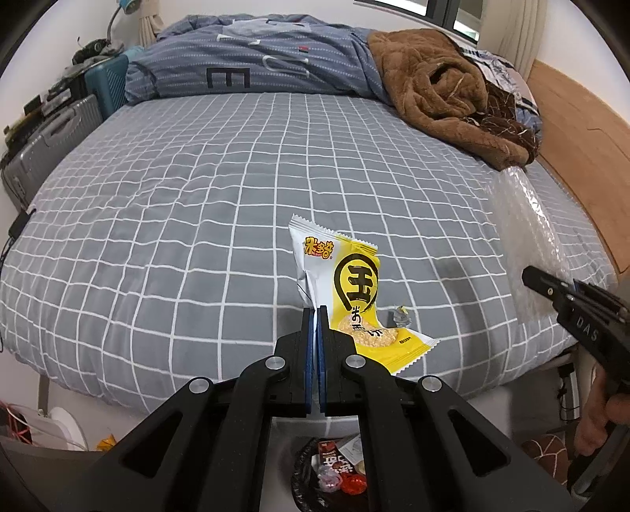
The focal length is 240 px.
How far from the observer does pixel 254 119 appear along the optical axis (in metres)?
0.52

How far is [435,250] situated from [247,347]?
0.866 feet

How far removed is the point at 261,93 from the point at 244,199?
0.60 metres

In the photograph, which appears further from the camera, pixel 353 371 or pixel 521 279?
pixel 521 279

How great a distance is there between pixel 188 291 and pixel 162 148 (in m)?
0.37

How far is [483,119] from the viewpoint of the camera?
2.016ft

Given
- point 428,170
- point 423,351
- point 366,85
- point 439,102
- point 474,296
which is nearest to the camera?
point 423,351

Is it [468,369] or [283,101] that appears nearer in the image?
[468,369]

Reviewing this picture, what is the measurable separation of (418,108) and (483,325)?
67.4 cm

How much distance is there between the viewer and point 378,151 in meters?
0.46

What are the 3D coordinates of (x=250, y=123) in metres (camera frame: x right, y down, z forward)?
(-0.148, -0.316, 0.493)

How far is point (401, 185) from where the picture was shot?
0.39 metres

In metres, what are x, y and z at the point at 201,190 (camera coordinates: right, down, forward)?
(-0.165, -0.101, 0.322)

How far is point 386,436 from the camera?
4.6 cm

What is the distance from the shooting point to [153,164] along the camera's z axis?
36.0 cm

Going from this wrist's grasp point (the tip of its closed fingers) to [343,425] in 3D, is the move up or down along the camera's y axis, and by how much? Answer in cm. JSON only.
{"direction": "down", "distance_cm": 12.3}

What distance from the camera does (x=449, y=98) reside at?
56.8 centimetres

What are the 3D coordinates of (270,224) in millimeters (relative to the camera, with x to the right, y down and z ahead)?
(-53, -42, 296)

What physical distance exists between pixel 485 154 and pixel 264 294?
0.72m

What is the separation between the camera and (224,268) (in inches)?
9.61

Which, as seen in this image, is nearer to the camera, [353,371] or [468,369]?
[353,371]

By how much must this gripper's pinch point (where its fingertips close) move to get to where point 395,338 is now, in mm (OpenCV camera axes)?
(50, 14, 6)

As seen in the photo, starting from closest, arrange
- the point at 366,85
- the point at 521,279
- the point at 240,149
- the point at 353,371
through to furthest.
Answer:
the point at 353,371 < the point at 521,279 < the point at 240,149 < the point at 366,85

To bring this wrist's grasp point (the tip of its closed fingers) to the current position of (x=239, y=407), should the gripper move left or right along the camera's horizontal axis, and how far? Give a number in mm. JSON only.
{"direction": "left", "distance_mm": 20}

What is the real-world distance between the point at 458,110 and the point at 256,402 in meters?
0.88

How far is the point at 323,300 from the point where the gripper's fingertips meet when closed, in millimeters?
15

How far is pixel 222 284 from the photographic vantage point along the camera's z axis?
232mm
